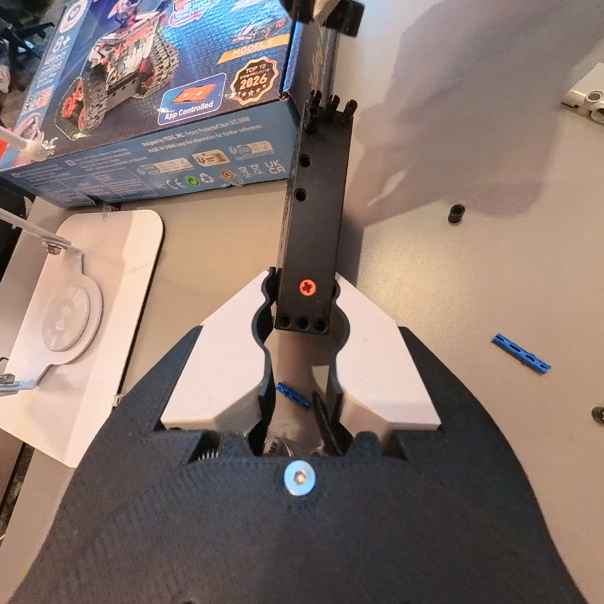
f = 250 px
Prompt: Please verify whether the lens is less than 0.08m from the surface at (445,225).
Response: No

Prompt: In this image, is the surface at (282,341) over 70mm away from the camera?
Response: Yes

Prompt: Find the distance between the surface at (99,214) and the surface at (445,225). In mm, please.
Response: 327mm

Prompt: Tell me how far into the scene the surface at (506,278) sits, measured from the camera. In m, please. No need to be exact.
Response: 0.13m

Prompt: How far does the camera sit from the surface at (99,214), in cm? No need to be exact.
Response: 27cm

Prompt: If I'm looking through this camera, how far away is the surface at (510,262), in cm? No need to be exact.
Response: 14cm

